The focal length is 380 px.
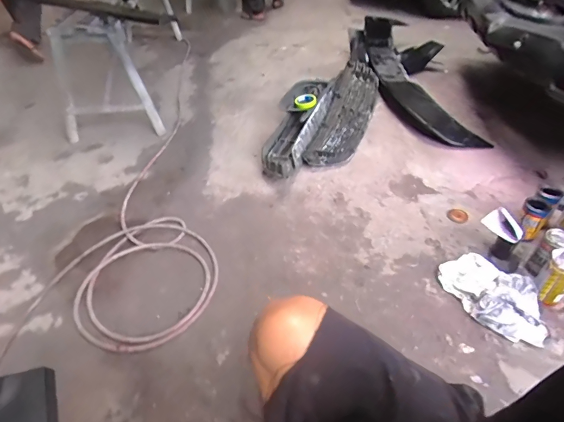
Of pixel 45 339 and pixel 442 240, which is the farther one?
pixel 442 240

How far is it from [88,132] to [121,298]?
96.9cm

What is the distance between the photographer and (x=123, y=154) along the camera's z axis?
1653 mm

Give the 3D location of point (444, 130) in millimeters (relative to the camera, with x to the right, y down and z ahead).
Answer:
(681, -336, 1615)

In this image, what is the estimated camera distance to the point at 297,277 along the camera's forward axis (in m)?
1.145

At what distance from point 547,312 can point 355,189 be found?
68.8 cm

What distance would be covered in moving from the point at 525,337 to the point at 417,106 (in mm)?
1017

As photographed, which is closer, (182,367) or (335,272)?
(182,367)

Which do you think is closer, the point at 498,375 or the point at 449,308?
the point at 498,375

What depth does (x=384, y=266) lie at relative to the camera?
45.00 inches

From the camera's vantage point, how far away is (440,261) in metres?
1.155

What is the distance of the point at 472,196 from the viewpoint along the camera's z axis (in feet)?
4.422

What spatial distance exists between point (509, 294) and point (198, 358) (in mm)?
795

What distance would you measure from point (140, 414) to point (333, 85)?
5.022ft

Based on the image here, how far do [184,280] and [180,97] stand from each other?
1.203m

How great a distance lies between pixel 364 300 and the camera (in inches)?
41.88

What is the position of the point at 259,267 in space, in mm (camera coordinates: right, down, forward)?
(-67, 174, 1176)

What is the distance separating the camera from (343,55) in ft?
7.135

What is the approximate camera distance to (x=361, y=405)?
425 mm

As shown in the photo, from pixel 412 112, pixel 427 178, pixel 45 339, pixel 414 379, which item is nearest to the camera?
pixel 414 379

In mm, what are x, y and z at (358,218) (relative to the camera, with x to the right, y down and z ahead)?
(265, 25, 1326)

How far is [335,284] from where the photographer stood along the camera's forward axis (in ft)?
3.662

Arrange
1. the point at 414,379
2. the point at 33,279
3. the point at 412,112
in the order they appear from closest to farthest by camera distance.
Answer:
the point at 414,379, the point at 33,279, the point at 412,112
